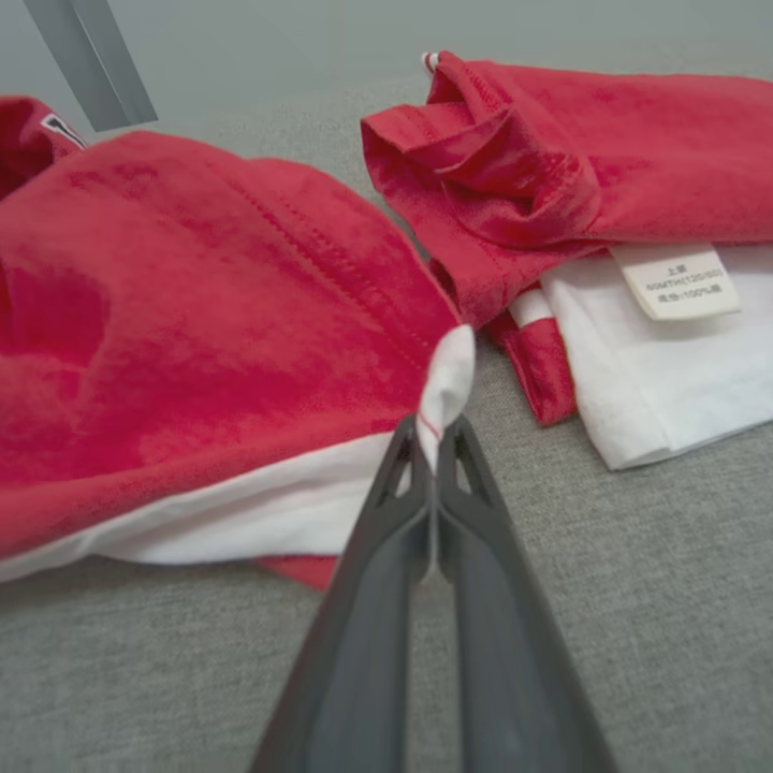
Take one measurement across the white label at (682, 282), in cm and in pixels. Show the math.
Real span ~ 2.8 cm
Edges: (627, 282), (731, 282)
Span in pixels = 731 - 627 = 104 px
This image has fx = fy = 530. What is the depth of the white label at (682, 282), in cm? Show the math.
Depth = focal length * real span / span in pixels = 530 * 2.8 / 104 = 14.3 cm
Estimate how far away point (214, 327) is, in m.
0.119
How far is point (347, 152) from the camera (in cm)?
24.3
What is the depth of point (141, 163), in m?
0.122
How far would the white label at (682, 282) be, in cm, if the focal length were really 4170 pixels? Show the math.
Depth = focal length * real span / span in pixels = 4170 * 2.8 / 104 = 112.3 cm
